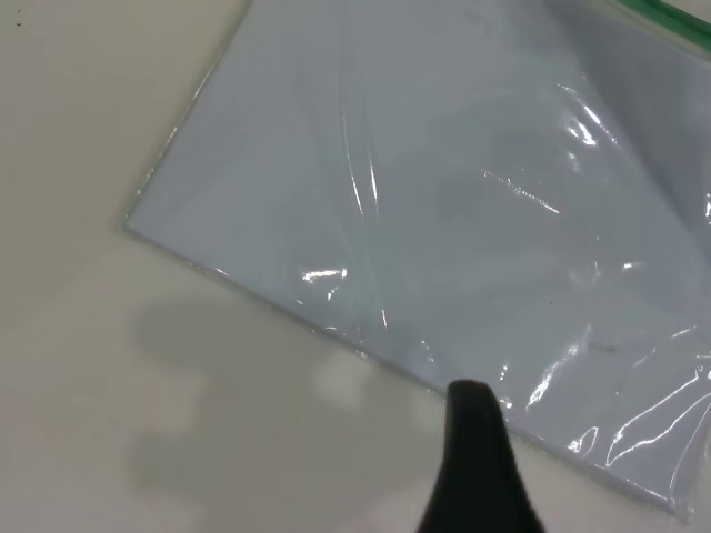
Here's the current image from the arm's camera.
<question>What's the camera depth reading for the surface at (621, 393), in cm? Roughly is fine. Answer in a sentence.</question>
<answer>The estimated depth of the surface at (621, 393) from the camera is 36 cm.</answer>
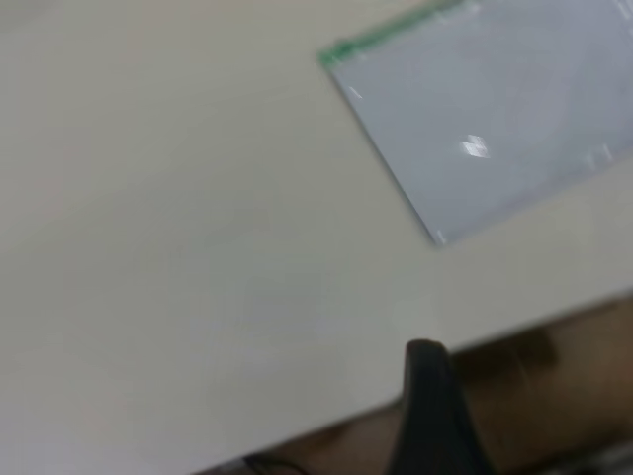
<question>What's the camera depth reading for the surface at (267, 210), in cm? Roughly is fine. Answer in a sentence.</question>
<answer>The estimated depth of the surface at (267, 210) from the camera is 57 cm.</answer>
